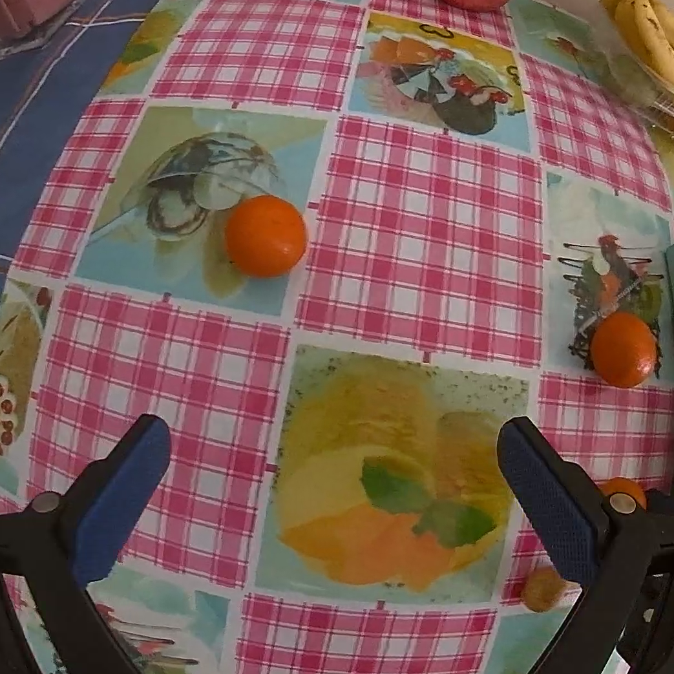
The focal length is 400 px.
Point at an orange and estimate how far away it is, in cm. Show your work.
Location: (265, 232)
Edges: (265, 194), (265, 277)
Size in pixels = 277 - 194 = 83 px
Real size ≈ 3.6 cm
Depth = focal length · real size / size in pixels = 400 · 3.6 / 83 = 17.3 cm
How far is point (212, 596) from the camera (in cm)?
14.0
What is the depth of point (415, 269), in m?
0.19
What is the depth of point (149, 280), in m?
0.18
